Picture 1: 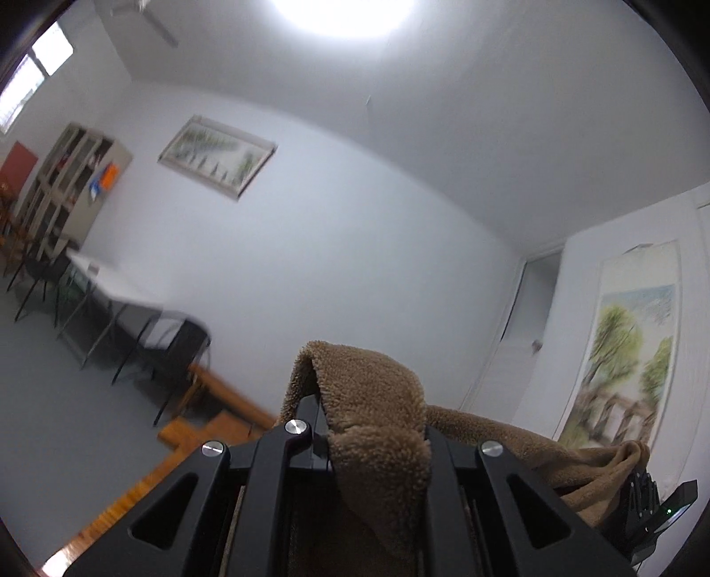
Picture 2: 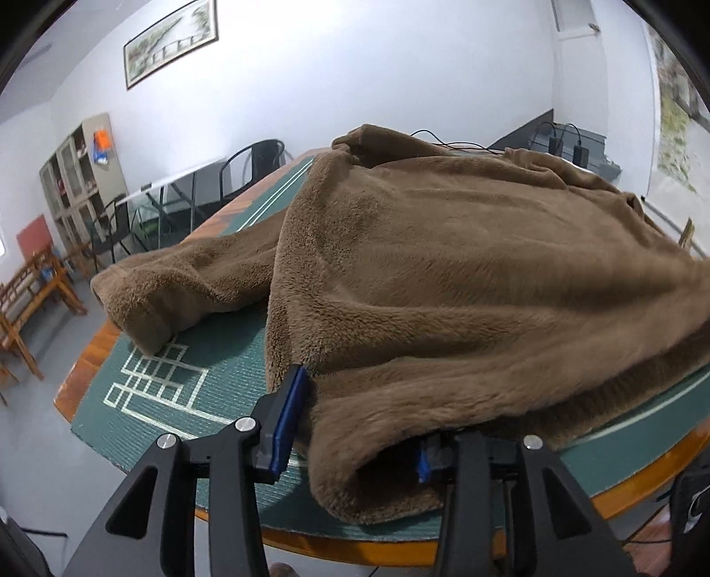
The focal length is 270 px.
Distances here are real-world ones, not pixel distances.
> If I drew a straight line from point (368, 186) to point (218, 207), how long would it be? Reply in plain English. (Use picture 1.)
Just about 1.38 metres.
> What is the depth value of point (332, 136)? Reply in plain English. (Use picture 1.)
2.38 metres or so.
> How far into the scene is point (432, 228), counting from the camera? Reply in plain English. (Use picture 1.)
About 2.46 metres.
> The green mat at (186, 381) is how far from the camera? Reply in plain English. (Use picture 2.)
The camera is 0.13 metres from the green mat at (186, 381).
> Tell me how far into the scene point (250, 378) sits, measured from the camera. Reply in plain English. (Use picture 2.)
That's 0.13 metres.
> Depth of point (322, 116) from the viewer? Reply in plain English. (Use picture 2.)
About 1.74 metres.
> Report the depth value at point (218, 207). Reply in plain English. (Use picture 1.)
I'd estimate 2.12 metres.
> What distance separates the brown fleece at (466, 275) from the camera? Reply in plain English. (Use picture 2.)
0.15 metres or so.
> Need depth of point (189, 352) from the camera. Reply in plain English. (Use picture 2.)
About 0.15 metres from the camera.
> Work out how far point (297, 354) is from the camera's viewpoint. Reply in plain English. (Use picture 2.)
About 0.12 metres from the camera.
